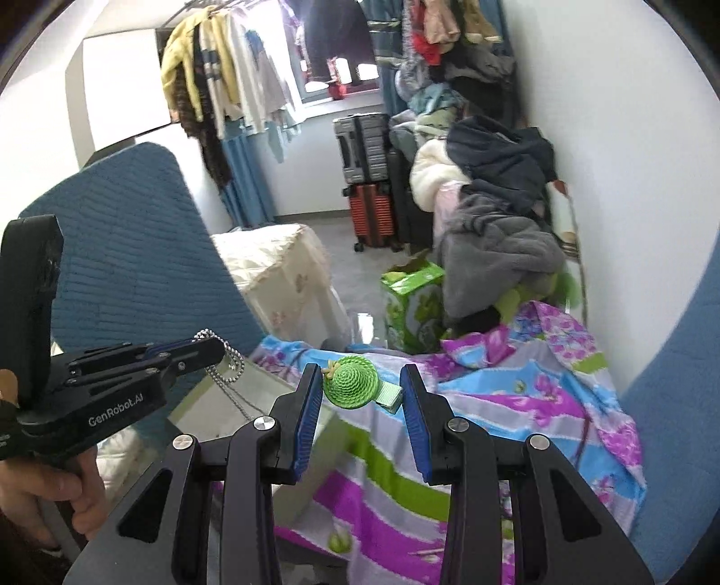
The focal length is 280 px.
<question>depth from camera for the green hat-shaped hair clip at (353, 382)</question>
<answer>4.4 inches.</answer>
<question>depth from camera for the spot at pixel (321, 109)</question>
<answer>66.6 inches.</answer>
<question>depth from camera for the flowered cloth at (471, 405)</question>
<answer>15.8 inches.</answer>
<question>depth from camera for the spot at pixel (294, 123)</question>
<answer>60.0 inches.</answer>
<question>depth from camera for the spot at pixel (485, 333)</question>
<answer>26.9 inches.</answer>
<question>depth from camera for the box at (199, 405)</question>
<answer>15.8 inches.</answer>
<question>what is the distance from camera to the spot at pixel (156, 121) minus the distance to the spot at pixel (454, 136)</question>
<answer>23.2 inches.</answer>
